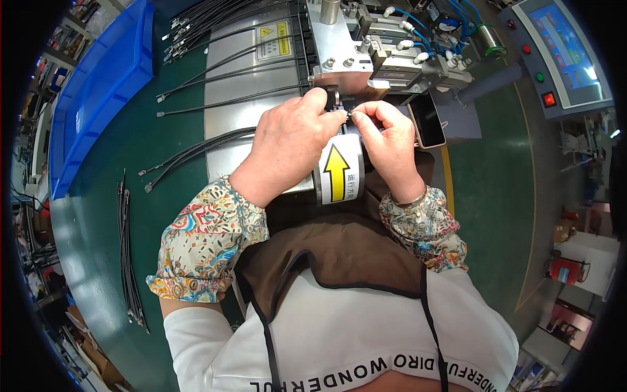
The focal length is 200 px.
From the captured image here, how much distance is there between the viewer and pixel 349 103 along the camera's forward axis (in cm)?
27.0

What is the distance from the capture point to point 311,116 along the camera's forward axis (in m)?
0.18

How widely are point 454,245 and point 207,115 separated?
432 mm

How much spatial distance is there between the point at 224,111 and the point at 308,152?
0.16 metres

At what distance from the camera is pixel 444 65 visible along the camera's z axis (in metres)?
0.23

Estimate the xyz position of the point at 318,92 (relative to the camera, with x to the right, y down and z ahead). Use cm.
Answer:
(-0.1, -10.1, 18.9)

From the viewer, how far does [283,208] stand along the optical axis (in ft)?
1.68

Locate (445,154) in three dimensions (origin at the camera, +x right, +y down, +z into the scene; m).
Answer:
(0.856, -0.245, 1.149)

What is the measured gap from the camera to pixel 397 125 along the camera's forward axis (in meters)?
0.21

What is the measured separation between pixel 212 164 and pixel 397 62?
0.30 metres

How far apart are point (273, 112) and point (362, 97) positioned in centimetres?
13.9

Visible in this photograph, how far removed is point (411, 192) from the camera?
0.24m

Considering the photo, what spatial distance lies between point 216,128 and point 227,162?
0.05 meters

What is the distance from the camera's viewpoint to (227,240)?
0.20 metres

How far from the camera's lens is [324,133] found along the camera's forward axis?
18.4 centimetres

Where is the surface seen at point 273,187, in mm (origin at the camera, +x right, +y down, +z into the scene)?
(-45, -4, 197)

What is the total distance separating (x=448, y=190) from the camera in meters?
1.16

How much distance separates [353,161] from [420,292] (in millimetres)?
174
